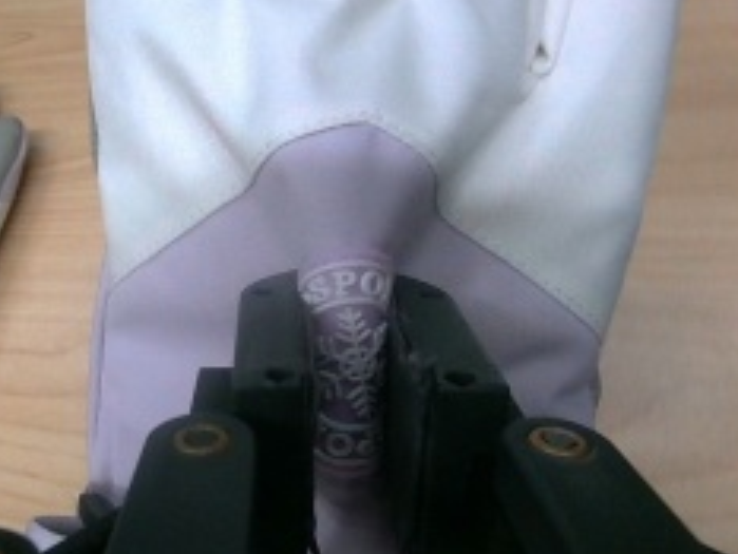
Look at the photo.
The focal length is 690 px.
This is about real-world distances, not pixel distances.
Prompt: Say how far the spot at pixel (733, 324) is from the spot at pixel (39, 286).
Response: 8.9 in

Prompt: Going by depth from the camera, is the spot at pixel (39, 286) the nearer one relative to the spot at pixel (479, 7)?
Response: No

Prompt: Which of the spot at pixel (476, 20) and the spot at pixel (695, 473) is at the greater distance from the camera?
Response: The spot at pixel (695, 473)

